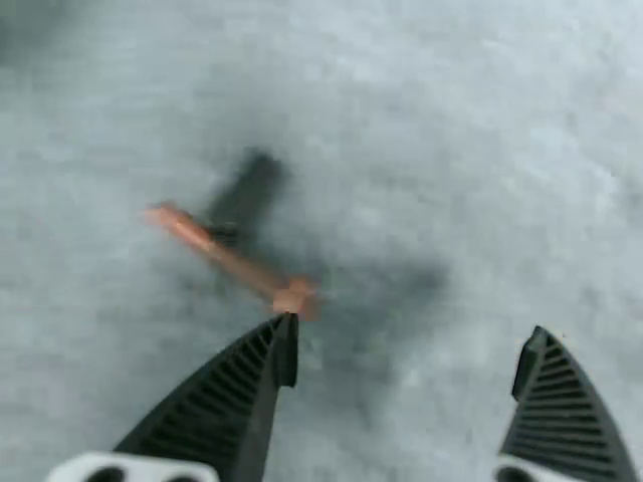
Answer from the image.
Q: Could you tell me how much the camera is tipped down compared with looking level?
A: 66°
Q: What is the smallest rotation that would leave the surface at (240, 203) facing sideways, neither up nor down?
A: 85°
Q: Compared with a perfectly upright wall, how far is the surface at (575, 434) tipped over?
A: 41°
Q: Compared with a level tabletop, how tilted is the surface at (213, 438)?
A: 51°
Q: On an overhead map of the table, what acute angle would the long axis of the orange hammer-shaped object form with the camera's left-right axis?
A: 37°
